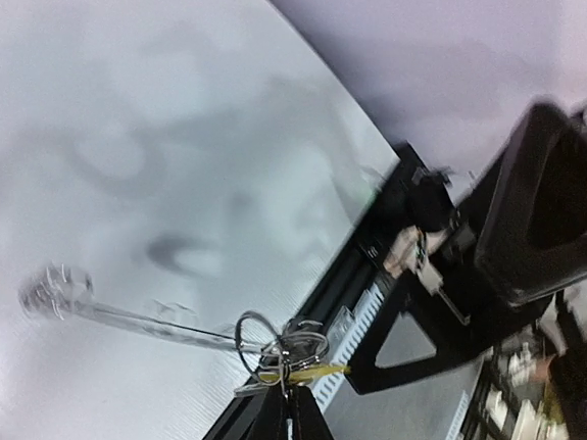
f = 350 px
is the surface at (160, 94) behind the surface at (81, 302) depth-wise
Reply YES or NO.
YES

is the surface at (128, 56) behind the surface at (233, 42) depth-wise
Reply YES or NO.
NO

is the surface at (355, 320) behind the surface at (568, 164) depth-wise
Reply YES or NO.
YES

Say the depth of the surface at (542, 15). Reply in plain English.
The surface at (542, 15) sits about 411mm away.

